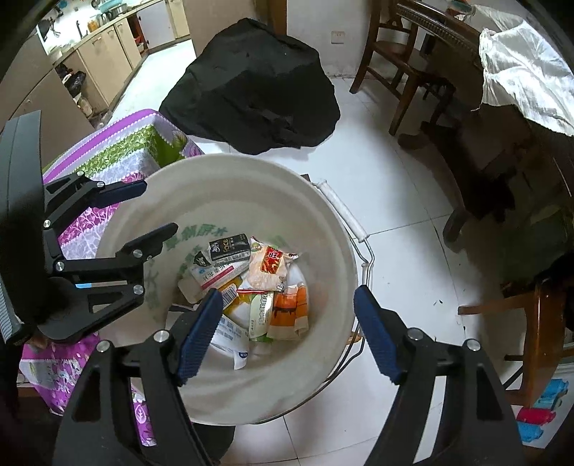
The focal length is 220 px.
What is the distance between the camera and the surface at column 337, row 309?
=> It's about 17.8 centimeters away.
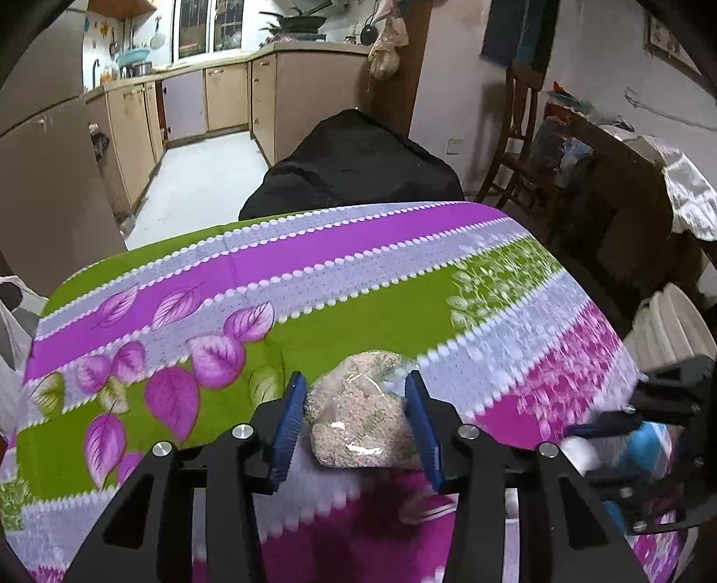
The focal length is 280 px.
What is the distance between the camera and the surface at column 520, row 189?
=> It's about 145.1 centimeters away.
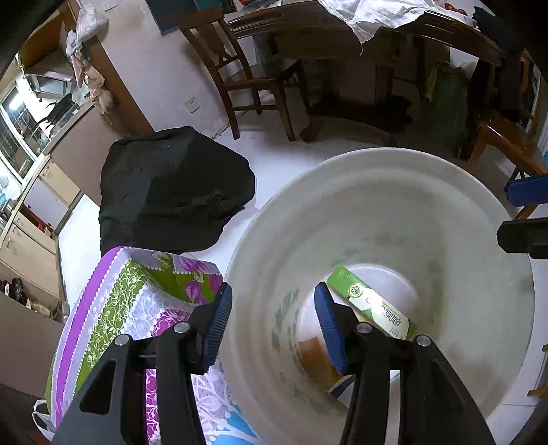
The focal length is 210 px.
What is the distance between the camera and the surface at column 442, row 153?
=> It's about 80.6 centimeters away.
